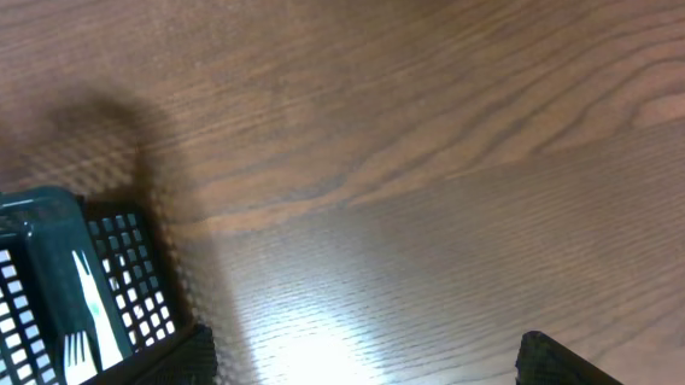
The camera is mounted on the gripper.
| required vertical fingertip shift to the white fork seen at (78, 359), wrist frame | 0.16 m down |
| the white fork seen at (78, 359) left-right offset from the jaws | 0.23 m left |
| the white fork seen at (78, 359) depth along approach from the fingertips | 0.16 m |
